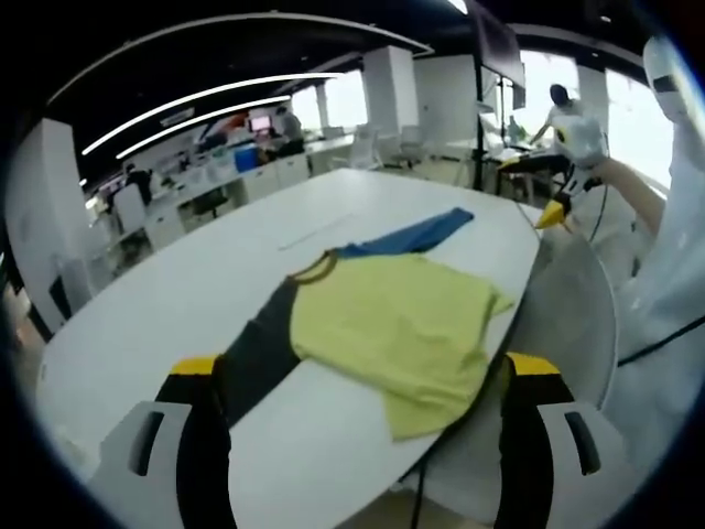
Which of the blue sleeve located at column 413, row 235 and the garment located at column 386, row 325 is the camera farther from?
blue sleeve
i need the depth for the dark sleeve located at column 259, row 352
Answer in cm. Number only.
34.8
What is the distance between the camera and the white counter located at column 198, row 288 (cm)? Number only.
52.2
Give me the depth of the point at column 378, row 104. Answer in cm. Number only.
392.5
